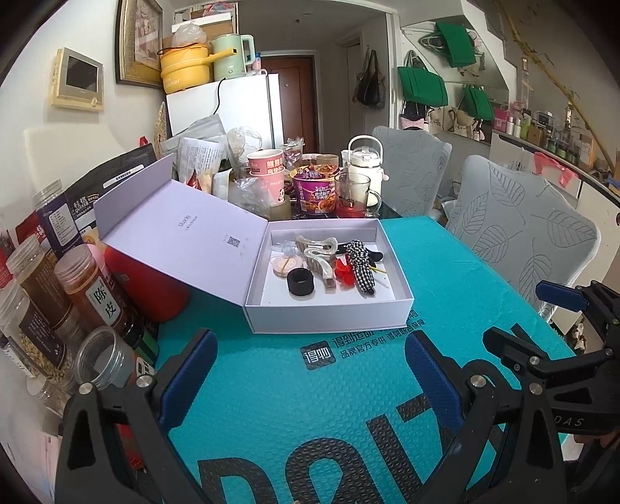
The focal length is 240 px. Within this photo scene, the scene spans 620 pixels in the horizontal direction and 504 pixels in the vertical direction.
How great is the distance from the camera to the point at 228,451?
18.9 cm

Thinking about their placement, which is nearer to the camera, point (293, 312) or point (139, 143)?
point (293, 312)

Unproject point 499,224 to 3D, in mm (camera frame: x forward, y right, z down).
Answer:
(457, 486, -98)

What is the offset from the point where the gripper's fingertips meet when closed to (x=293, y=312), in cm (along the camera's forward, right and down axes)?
(16.4, -1.9, 2.8)

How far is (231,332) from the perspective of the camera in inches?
12.78

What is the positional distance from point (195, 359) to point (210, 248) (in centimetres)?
26.4

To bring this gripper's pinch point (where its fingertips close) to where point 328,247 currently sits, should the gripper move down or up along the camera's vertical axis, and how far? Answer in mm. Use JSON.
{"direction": "up", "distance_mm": 60}

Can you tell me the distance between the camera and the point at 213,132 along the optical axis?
538mm

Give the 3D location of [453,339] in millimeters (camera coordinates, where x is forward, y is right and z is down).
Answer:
(286, 209, 112)

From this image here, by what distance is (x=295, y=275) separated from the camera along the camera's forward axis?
383mm

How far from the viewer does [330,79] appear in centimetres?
269.1

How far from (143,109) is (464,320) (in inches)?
45.93

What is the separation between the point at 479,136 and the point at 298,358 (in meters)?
2.70

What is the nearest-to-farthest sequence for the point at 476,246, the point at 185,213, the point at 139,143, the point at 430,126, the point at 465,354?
the point at 465,354
the point at 185,213
the point at 476,246
the point at 139,143
the point at 430,126

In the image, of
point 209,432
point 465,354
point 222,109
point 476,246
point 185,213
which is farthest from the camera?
point 222,109

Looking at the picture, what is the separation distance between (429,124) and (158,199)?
2120mm

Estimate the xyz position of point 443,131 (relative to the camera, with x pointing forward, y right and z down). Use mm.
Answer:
(1806, 1329, -1288)

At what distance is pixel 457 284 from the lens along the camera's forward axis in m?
0.37

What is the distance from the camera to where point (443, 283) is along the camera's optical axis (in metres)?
0.38

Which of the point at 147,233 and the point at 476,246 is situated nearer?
the point at 147,233

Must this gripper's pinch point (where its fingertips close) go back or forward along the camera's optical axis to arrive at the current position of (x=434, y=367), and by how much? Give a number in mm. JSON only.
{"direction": "back", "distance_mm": 52}

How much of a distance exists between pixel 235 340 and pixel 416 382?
0.25 m

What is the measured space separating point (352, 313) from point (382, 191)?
76.9cm

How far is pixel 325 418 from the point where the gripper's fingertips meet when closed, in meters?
0.17

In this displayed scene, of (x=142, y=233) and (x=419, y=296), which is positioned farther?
(x=419, y=296)

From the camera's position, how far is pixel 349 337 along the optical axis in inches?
12.33

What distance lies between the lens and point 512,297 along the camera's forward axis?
319 millimetres
